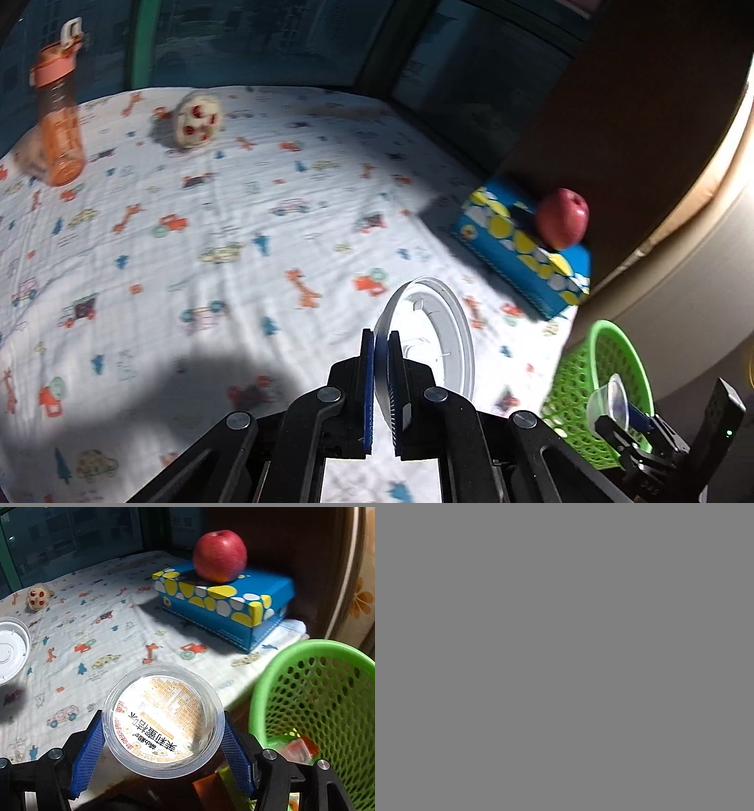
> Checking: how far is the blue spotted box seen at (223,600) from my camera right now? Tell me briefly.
About 0.266 metres from the camera.
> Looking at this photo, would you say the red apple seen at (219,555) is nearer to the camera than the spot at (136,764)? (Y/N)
N
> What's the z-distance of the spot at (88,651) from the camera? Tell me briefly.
Looks like 0.335 metres.
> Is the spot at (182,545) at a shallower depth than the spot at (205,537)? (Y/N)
N
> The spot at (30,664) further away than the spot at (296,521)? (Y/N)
Y
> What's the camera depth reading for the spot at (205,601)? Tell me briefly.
0.293 metres, roughly.
